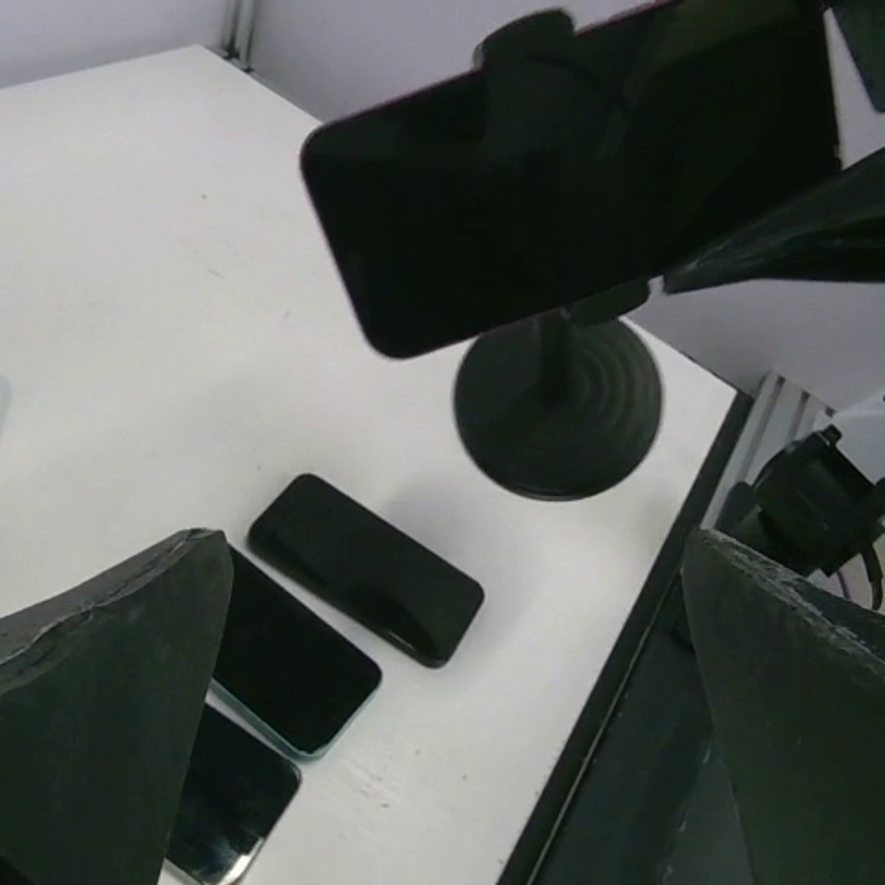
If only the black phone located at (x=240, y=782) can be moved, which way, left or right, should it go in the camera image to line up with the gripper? Right
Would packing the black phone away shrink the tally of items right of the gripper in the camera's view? No
